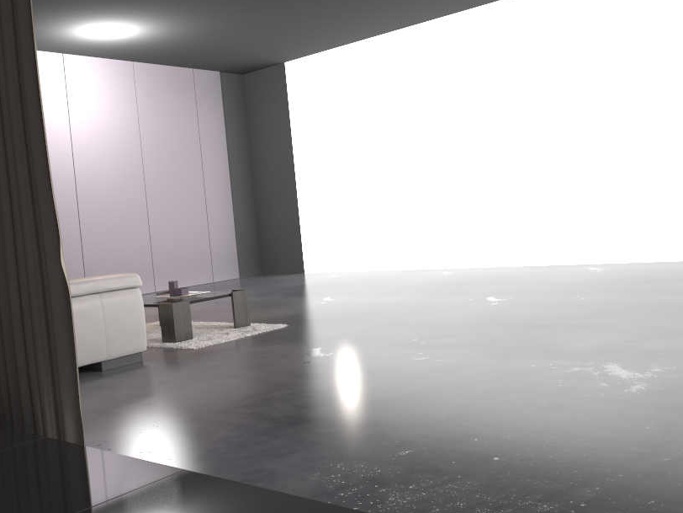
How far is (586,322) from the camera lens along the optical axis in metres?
4.45

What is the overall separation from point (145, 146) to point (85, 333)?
587 cm

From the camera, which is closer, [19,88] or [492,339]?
[19,88]

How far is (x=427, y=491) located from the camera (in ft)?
6.66

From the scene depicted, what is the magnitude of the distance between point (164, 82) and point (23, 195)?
8.27 m

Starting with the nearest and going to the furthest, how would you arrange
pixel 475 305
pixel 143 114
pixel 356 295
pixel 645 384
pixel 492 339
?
pixel 645 384 < pixel 492 339 < pixel 475 305 < pixel 356 295 < pixel 143 114

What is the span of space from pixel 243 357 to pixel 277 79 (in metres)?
7.02

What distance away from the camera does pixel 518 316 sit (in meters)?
4.91

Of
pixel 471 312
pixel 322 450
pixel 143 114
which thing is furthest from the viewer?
pixel 143 114

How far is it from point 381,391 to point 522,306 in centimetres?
244

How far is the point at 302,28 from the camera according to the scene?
8.67m

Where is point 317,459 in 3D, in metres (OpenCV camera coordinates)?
(-0.08, 0.64, 2.37)

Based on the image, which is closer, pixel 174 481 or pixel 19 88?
pixel 174 481

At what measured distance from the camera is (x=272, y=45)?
939 centimetres

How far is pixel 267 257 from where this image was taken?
36.3ft

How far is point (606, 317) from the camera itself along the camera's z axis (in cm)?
457

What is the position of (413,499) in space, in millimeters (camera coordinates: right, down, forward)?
(187, 634, 1980)

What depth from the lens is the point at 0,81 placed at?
6.73 ft

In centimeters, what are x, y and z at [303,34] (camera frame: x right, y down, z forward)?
(-46, -270, 895)

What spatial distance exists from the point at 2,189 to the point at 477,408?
5.89 ft

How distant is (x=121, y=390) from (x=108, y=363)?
65 cm

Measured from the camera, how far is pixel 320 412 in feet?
9.64

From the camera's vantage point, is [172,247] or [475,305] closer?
[475,305]
